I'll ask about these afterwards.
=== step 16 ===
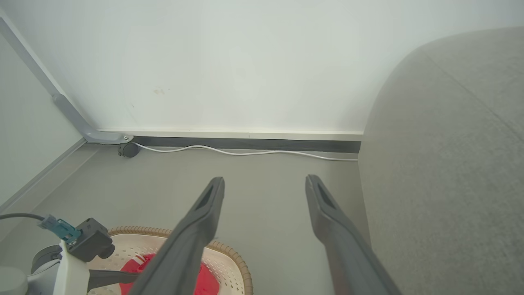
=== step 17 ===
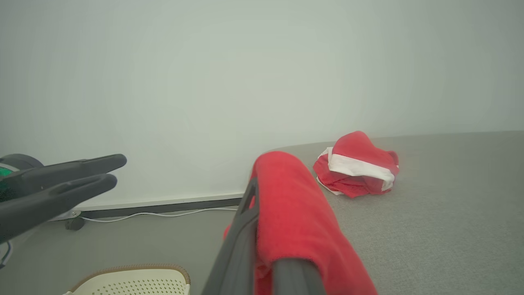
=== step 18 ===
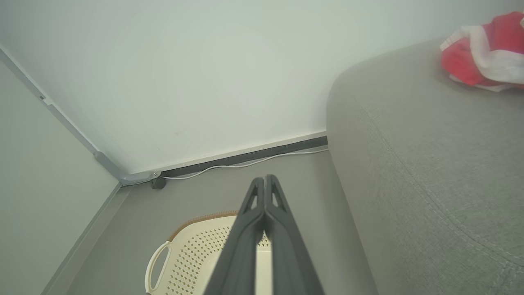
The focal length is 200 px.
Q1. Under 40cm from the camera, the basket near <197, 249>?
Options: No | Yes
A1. No

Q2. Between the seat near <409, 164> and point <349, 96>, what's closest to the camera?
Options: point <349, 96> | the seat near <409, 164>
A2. the seat near <409, 164>

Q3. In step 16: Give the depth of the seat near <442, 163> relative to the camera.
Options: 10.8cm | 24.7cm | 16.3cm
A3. 16.3cm

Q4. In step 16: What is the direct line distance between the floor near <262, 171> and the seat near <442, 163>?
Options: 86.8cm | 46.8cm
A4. 46.8cm

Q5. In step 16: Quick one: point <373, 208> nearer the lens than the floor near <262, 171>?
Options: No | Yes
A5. Yes

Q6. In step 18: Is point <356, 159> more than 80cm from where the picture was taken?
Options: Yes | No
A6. No

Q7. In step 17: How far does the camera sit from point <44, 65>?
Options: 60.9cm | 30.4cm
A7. 60.9cm

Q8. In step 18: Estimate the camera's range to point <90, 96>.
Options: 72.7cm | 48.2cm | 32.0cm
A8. 72.7cm

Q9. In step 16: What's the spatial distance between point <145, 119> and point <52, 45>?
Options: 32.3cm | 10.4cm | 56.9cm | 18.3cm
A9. 32.3cm

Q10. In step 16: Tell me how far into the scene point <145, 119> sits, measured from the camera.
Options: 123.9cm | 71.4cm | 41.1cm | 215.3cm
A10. 71.4cm

